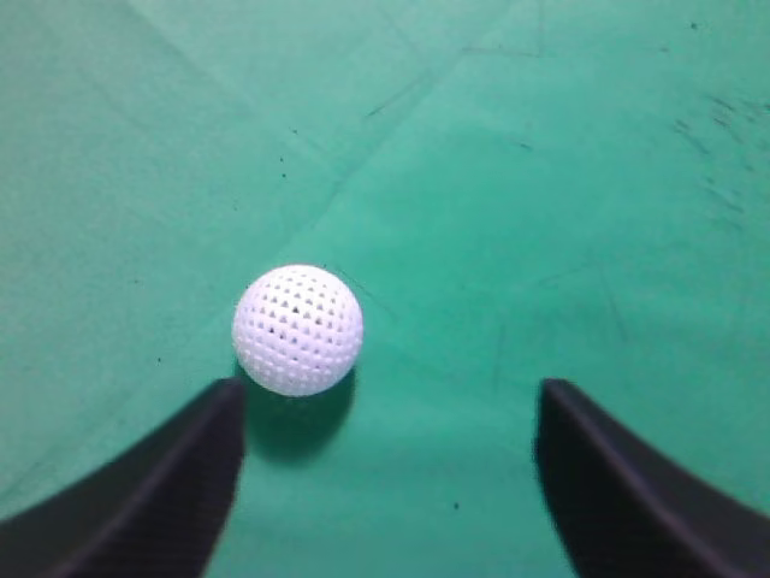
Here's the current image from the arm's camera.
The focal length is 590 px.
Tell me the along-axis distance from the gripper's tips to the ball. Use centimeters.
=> About 5.0 centimeters along the axis.
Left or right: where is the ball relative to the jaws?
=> Going by the photo, left.
